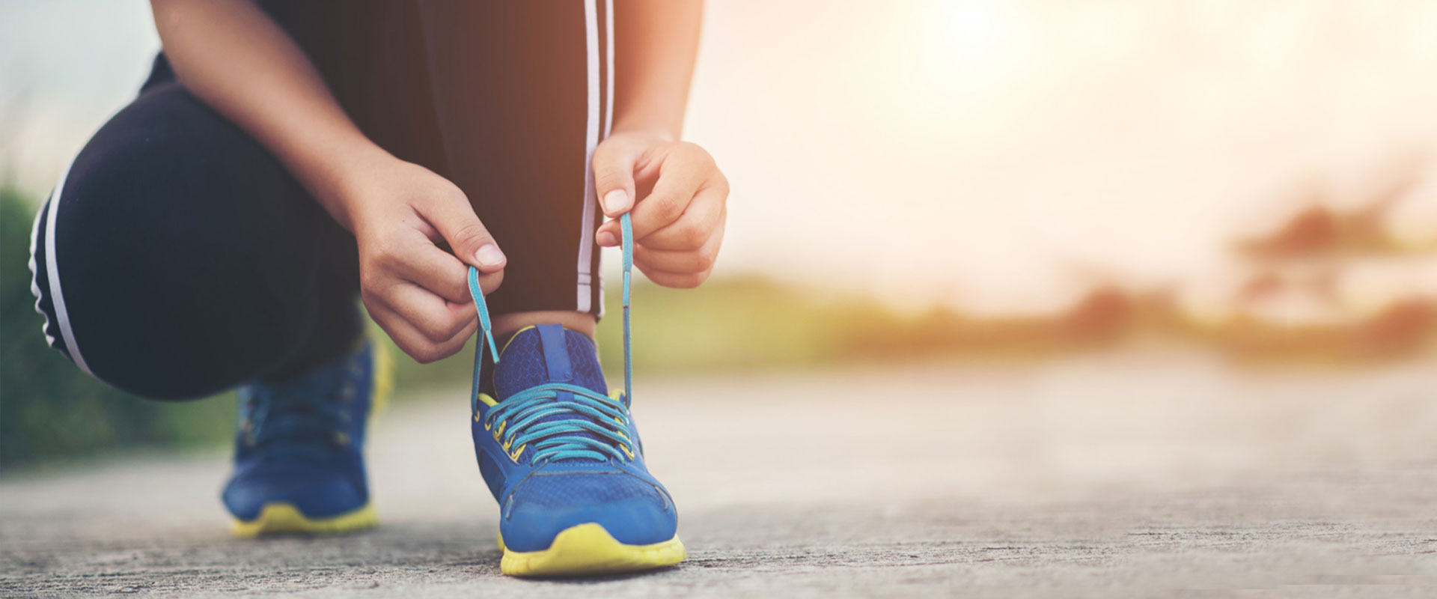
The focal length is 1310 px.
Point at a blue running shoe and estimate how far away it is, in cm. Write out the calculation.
Location: (568, 457)
Edge pixels: (476, 270), (608, 572)
Size in pixels = √((608 - 476)² + (572 - 270)²) = 330 px
Real size ≈ 17.0 cm
Depth = focal length × real size / size in pixels = 1310 × 17.0 / 330 = 67.5 cm
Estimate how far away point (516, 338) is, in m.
0.721
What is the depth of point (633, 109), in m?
0.799
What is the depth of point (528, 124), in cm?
73.7
